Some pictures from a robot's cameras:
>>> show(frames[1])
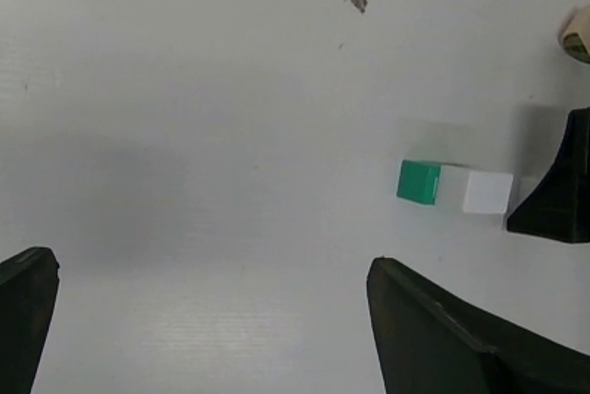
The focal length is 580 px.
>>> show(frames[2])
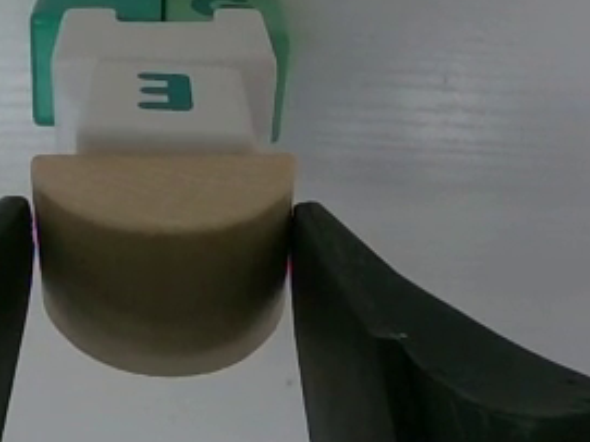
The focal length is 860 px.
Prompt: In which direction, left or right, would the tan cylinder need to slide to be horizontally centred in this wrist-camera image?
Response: Right.

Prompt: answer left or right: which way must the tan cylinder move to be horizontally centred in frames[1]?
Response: Left.

